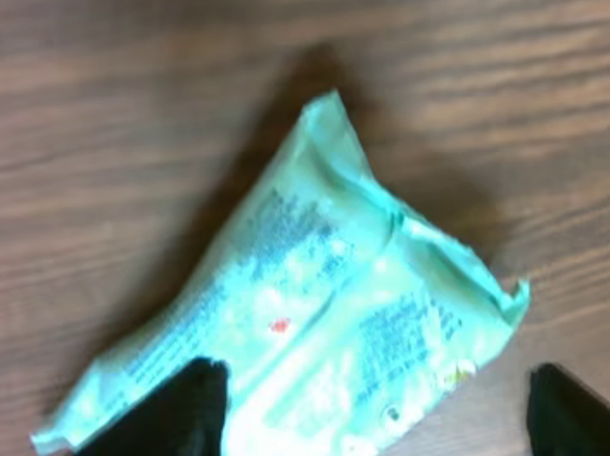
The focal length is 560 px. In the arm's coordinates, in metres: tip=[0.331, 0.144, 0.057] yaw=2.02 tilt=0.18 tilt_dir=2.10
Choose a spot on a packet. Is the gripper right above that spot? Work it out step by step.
Packet: at (348, 308)
Where the gripper would land: (352, 272)
Offset right in the picture ~ -0.001 m
Offset up in the picture ~ -0.011 m
Picture right, in the arm's axes = (cos(yaw), sin(yaw)) = (cos(2.02), sin(2.02)) = (-0.434, 0.901)
Picture up, in the arm's axes = (-sin(yaw), cos(yaw)) = (-0.901, -0.434)
Move = offset right * picture right + offset up * picture up = -0.001 * (-0.434, 0.901) + (-0.011) * (-0.901, -0.434) = (0.010, 0.004) m
New position = tip + move = (0.331, 0.144) + (0.010, 0.004) = (0.341, 0.148) m
Distance to move = sqrt(0.010**2 + 0.004**2) = 0.011 m
Lined up (within 0.02 m)? 0.011 < 0.02, so yes
